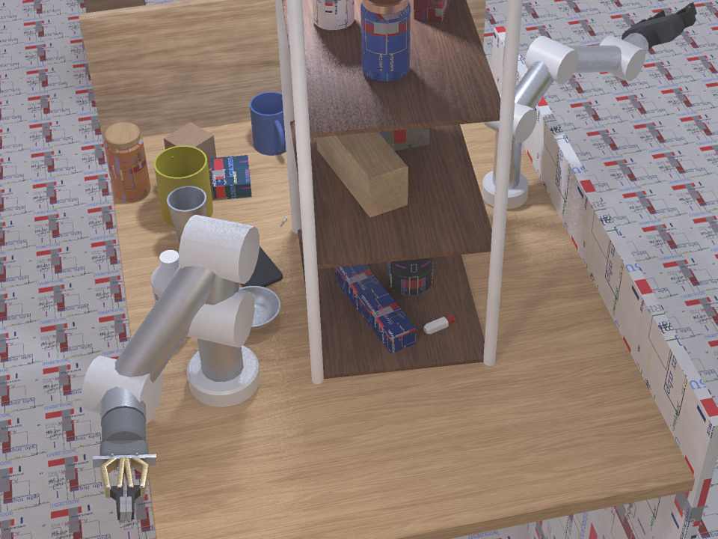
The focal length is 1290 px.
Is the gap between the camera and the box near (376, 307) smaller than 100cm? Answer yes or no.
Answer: No.
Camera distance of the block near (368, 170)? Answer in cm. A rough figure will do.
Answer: 188cm.
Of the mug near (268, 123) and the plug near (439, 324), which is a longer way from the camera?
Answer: The mug.
